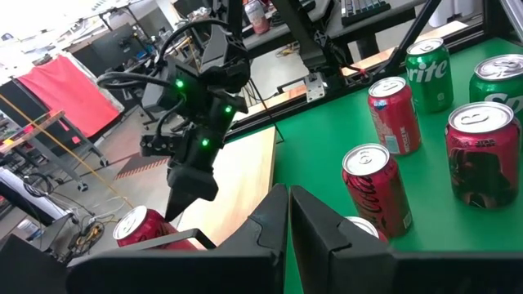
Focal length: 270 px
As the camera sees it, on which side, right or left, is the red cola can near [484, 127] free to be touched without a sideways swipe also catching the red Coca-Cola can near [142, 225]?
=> right
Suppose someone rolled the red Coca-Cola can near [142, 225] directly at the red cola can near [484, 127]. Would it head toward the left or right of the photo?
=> right
